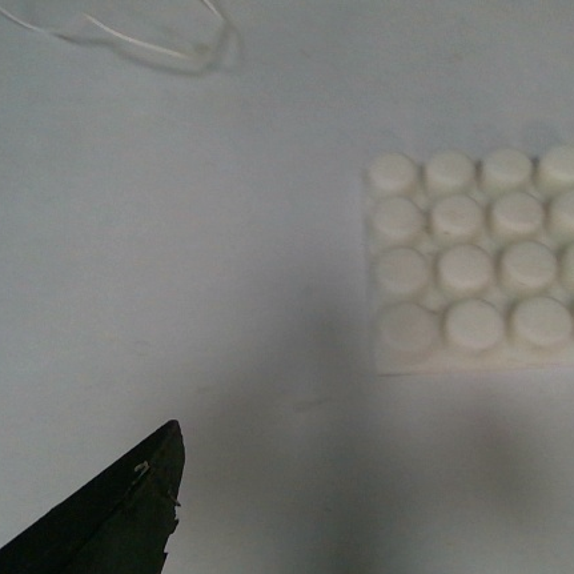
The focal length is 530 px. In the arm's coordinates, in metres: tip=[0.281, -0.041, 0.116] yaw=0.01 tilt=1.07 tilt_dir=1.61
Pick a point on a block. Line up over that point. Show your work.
Block: pixel (494, 275)
Where the gripper would land: (384, 545)
Offset right in the image: about 0.060 m
Offset up in the image: about 0.127 m
Image right, in the arm's axes = (cos(yaw), sin(yaw)) = (cos(0.01), sin(0.01)) = (1.000, 0.010)
Image up, in the arm's axes = (-sin(yaw), cos(yaw)) = (-0.010, 1.000)
Move = offset right * image right + offset up * image up = 0.060 * (1.000, 0.010) + 0.127 * (-0.010, 1.000) = (0.059, 0.128) m
New position = tip + move = (0.281, -0.041) + (0.059, 0.128) = (0.340, 0.087) m
Distance to move = sqrt(0.059^2 + 0.128^2) = 0.141 m
Already lined up (within 0.02 m)? 0.141 >= 0.02, so no
